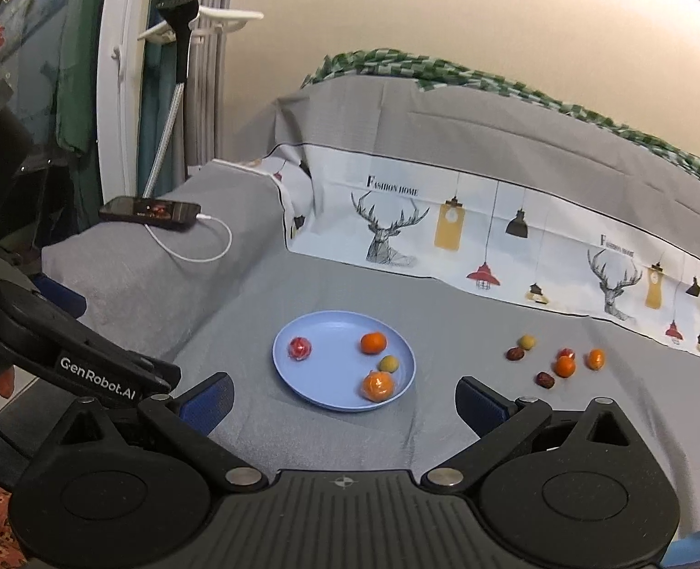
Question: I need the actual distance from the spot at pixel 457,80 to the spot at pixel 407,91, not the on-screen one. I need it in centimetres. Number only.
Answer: 15

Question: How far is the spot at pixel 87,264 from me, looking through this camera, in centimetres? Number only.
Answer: 33

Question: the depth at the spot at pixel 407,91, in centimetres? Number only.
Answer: 76

